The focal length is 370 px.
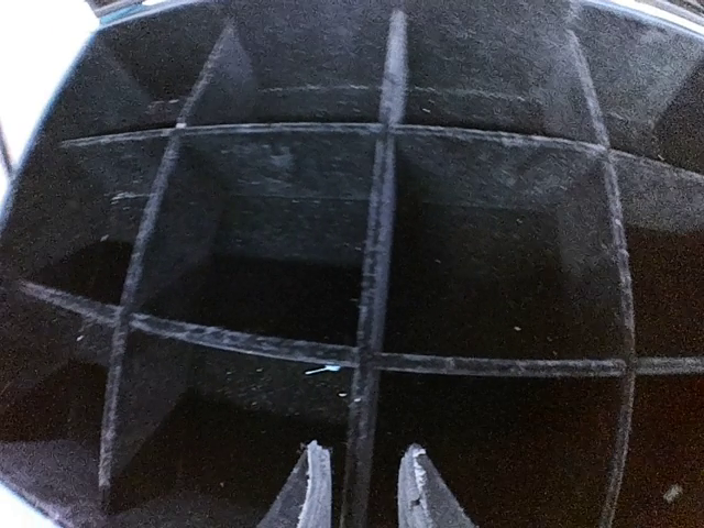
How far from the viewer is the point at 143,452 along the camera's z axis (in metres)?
0.122

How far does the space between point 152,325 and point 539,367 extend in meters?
0.133

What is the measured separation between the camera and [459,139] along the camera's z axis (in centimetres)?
12.9

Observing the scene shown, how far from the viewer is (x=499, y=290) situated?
0.514ft

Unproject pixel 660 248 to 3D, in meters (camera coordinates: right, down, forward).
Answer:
(0.159, -0.007, 0.151)

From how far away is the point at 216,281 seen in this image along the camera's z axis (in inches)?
6.75

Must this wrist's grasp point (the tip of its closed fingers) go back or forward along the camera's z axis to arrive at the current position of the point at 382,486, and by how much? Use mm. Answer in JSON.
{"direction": "forward", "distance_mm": 38}

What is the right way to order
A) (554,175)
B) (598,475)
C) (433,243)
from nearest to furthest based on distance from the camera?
(598,475)
(554,175)
(433,243)

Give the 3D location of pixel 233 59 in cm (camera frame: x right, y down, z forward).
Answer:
(-6.4, -10.4, 16.7)

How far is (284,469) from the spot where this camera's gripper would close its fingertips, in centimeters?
6.8

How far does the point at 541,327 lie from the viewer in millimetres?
148

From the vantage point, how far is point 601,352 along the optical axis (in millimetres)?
113

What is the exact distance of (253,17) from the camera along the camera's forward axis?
0.156 m

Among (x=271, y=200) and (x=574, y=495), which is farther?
(x=271, y=200)

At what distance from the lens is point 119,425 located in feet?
0.368

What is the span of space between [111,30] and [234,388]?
213mm

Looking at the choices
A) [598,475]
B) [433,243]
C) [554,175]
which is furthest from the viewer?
[433,243]

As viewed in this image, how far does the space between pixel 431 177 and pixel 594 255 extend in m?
0.075

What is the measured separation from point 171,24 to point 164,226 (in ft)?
0.388

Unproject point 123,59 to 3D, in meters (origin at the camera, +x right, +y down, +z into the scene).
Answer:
(-0.140, -0.120, 0.170)

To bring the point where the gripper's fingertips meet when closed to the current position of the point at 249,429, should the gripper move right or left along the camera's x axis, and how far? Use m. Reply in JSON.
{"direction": "left", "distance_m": 0.049}

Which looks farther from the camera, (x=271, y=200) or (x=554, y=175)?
(x=271, y=200)

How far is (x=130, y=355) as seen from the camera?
0.121 m

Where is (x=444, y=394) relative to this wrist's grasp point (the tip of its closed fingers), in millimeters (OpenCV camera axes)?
(34, 0, 51)

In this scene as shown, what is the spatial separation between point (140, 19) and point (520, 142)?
207 mm

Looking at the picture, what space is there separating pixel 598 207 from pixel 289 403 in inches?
5.98

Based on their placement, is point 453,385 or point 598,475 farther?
point 453,385
